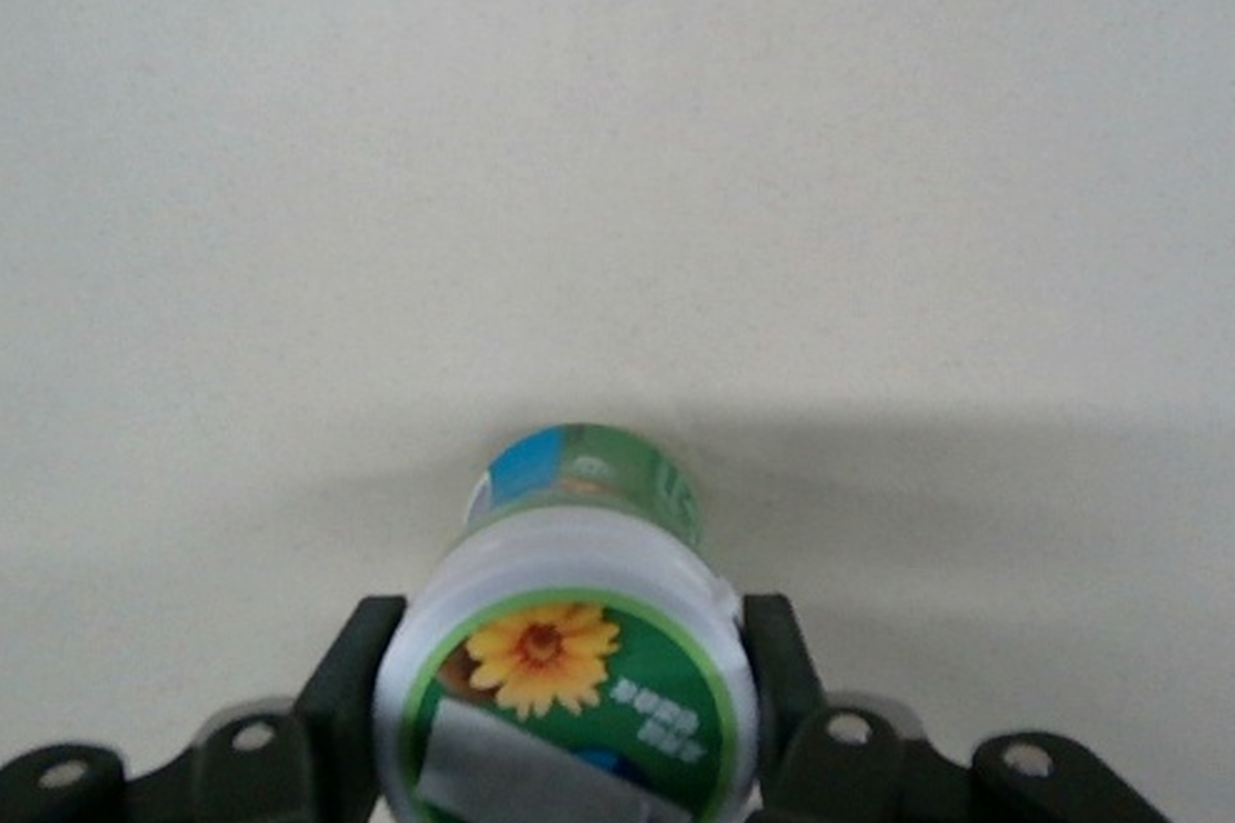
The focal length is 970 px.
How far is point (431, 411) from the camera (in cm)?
21.3
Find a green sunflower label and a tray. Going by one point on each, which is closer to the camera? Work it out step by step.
Green sunflower label: pixel (568, 721), depth ≈ 12.9 cm
Tray: pixel (963, 196), depth ≈ 21.1 cm
Compare the depths: 12.9 < 21.1
Closer: green sunflower label
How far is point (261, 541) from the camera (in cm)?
21.4
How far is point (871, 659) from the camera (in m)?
0.216
